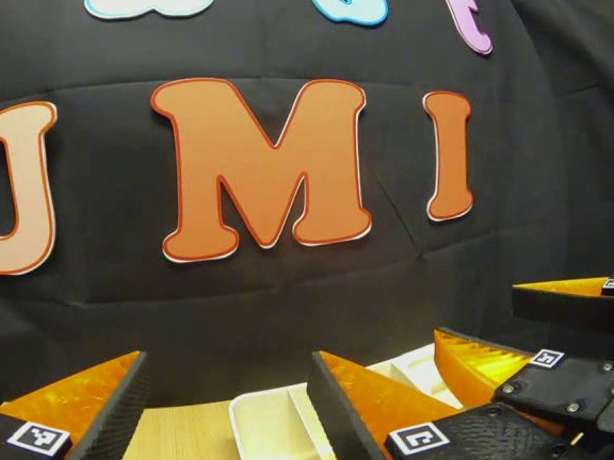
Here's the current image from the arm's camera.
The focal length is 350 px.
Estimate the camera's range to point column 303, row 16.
~0.488m
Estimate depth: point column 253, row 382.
~0.633m
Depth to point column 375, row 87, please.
~0.571m
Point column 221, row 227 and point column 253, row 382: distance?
~0.382m
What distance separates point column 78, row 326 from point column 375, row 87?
~0.731m
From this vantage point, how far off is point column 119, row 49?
~0.402m
